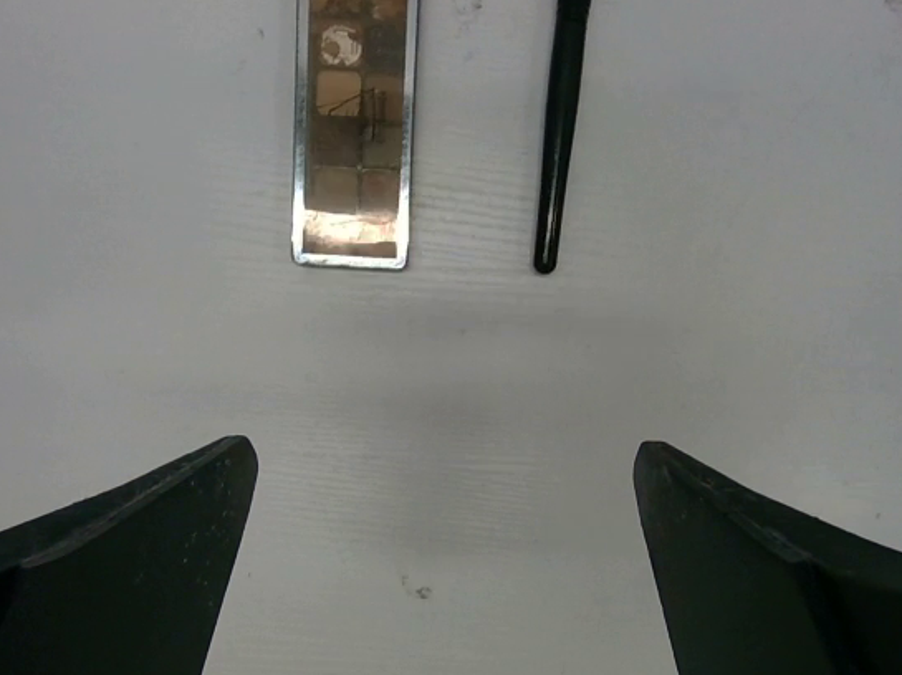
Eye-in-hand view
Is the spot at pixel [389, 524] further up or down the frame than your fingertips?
down

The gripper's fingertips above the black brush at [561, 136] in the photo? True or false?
false

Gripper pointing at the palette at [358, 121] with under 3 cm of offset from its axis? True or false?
false

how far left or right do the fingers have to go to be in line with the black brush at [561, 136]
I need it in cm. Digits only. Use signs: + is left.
-4.6

